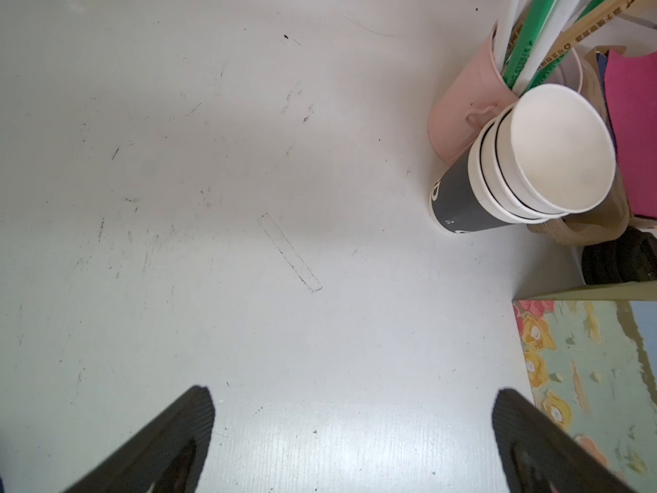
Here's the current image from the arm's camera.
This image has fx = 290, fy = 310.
Query: Is the spot at pixel 512,62 nearer the camera than the spot at pixel 291,239 is? Answer yes or no.
Result: yes
Query: What's the distance from my viewpoint to the spot at pixel 596,167? Tell me briefly.
Result: 0.190 m or so.
Query: How much distance separates the camera from the spot at pixel 394,380? Tell me briefly.
Result: Depth: 0.285 m.
